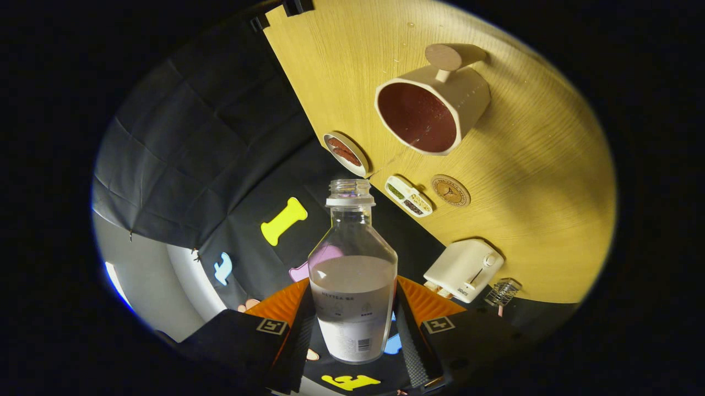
Query: Which one's nearer, the surface at <478, 129> or the bottle located at <352, 275>?
[a] the bottle located at <352, 275> [b] the surface at <478, 129>
Result: a
Query: What's the range from the camera to the surface at <460, 281>?
[a] 0.310 m [b] 0.669 m
Result: a
Query: What distance is the surface at <346, 215> from the camera at?
[a] 0.064 m [b] 0.115 m
Result: b
Query: How far is it from the bottle located at <352, 275> over to the surface at <280, 309>?
[a] 0.030 m [b] 0.054 m
Result: b
Query: Could you check which is nearer to the camera, the surface at <476, 292> or the surface at <231, 223>?
[a] the surface at <231, 223> [b] the surface at <476, 292>
Result: b
